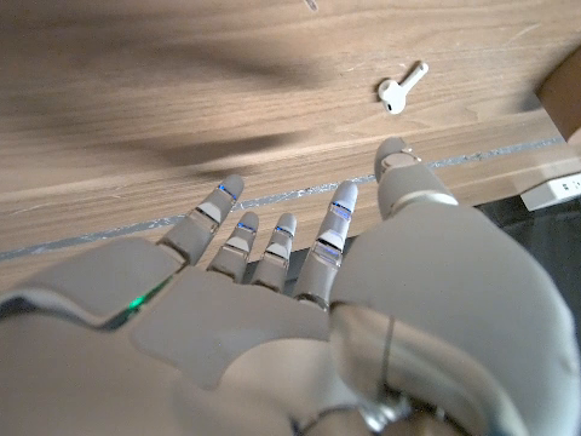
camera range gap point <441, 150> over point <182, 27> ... 19.6 centimeters
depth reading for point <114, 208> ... 22.2 centimeters
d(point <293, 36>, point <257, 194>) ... 15.5 centimeters
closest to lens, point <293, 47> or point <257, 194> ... Point <293, 47>
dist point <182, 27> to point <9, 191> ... 15.8 centimeters
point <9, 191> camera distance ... 17.0 centimeters
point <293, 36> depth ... 13.6 centimeters
